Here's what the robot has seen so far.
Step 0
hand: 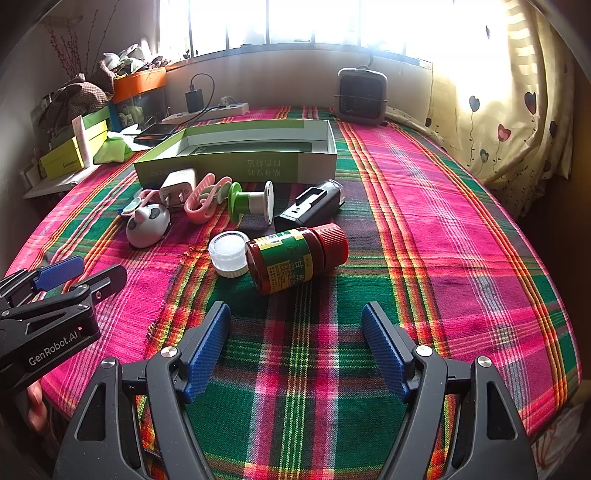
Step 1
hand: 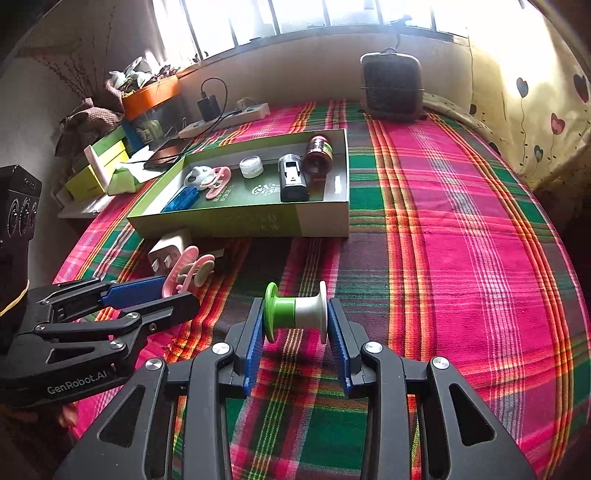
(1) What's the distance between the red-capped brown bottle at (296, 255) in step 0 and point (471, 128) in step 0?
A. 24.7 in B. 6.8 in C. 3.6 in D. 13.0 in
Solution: A. 24.7 in
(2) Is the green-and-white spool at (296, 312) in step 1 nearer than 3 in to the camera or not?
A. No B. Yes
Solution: A. No
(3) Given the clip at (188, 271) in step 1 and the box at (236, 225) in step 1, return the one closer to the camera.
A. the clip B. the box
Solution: A. the clip
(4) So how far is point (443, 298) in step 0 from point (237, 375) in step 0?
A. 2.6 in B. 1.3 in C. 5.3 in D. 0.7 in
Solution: C. 5.3 in
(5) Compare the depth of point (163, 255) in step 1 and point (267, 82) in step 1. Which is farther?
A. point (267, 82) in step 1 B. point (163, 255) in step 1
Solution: A. point (267, 82) in step 1
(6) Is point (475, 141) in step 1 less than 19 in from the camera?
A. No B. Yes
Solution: B. Yes
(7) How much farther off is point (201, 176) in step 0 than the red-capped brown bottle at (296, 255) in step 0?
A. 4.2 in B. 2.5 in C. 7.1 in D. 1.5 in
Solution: A. 4.2 in
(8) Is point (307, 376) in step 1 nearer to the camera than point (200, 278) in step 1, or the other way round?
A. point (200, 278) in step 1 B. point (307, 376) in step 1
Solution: B. point (307, 376) in step 1
